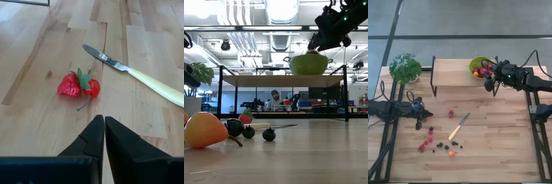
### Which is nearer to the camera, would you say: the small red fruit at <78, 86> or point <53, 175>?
Point <53, 175>

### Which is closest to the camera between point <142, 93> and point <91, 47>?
Point <142, 93>

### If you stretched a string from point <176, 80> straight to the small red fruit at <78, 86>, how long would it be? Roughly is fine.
167mm

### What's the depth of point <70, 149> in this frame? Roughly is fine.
63mm

